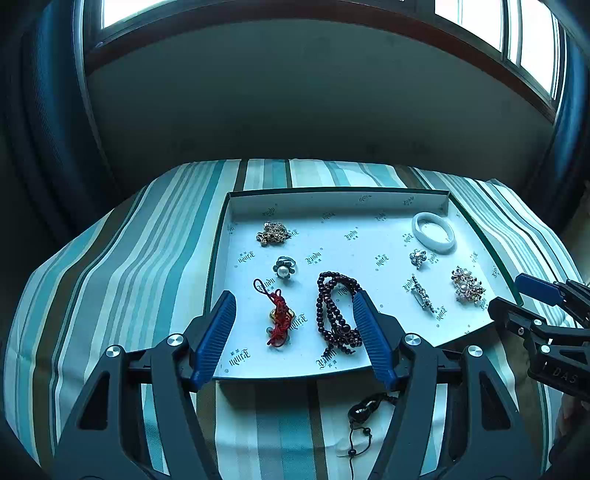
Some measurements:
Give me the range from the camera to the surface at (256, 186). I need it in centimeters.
37.1 cm
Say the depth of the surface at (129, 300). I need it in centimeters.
19.4 cm
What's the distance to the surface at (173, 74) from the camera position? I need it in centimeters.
43.0 cm
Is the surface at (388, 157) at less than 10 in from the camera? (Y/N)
N
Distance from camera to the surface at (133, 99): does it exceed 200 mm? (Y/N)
Y
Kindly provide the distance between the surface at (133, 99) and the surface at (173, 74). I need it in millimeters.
153 mm
